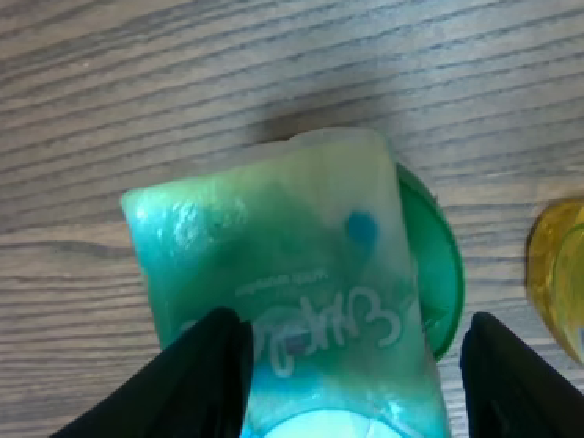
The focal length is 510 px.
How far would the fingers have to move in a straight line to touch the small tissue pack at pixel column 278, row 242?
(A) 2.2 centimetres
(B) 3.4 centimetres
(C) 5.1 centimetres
A
